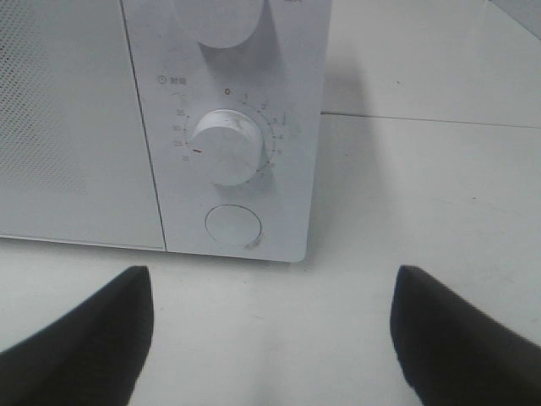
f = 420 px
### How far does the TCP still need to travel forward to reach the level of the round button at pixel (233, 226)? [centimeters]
13.7 cm

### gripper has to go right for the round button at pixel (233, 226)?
No

